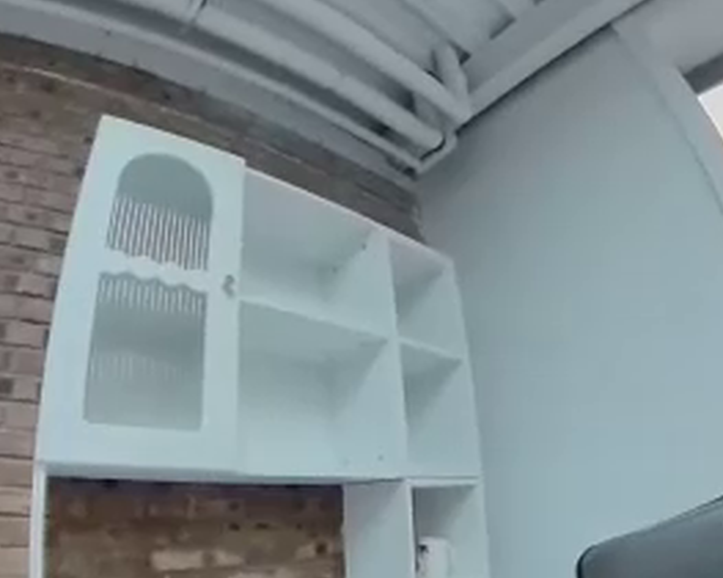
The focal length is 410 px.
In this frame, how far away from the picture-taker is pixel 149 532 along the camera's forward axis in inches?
27.40

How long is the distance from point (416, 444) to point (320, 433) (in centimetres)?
30.0

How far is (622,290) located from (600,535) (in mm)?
718

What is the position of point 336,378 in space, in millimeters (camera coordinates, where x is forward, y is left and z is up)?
(1084, 64, -234)

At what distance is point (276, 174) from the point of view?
4.797 feet

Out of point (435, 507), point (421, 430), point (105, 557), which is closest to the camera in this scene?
point (105, 557)

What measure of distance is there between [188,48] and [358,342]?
1.07 metres

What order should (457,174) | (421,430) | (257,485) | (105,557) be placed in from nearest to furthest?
1. (105,557)
2. (257,485)
3. (421,430)
4. (457,174)

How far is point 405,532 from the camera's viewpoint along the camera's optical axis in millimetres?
779

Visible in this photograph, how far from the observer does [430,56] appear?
184.2cm

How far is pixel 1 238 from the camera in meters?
0.77

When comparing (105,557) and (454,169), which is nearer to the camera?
(105,557)

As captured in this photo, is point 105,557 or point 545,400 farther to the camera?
point 545,400

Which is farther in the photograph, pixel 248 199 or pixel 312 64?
pixel 312 64

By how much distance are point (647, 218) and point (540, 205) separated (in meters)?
0.39

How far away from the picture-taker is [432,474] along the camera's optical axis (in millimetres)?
901

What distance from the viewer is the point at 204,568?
0.73 meters

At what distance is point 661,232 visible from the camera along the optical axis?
3.852 feet

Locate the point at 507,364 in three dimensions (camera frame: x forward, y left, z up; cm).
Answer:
(139.8, -50.4, -24.2)

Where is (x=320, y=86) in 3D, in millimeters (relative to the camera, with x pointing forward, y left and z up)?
(1538, 135, 746)

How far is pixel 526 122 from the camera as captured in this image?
1.68 metres

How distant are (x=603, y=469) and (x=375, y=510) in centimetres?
69.7

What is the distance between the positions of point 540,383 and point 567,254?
1.441 ft
